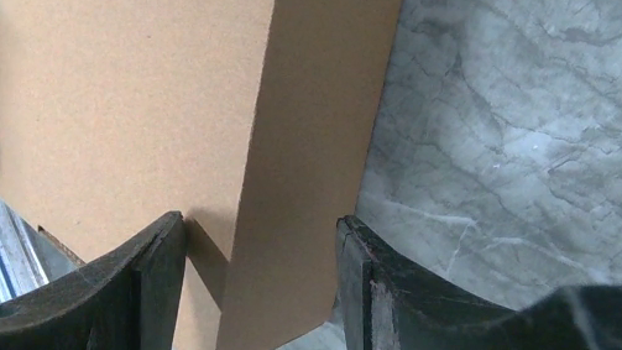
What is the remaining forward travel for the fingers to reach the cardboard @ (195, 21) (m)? About 0.038 m.
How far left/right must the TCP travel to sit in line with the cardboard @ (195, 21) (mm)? 22 mm left.
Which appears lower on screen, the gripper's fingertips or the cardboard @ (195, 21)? The gripper's fingertips.
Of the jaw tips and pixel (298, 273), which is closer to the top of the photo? The jaw tips.
